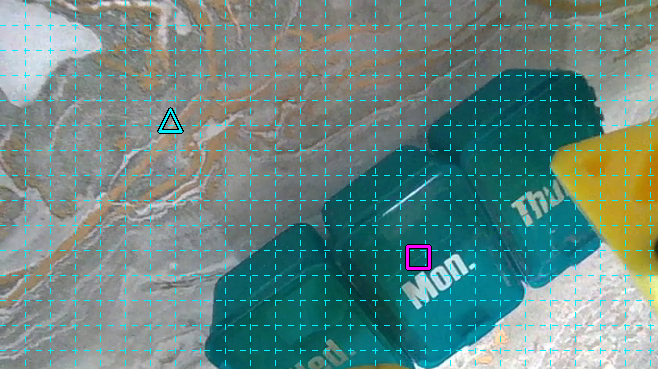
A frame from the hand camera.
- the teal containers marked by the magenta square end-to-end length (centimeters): 4.4
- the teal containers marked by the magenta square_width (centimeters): 2.9
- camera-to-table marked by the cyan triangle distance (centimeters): 9.5
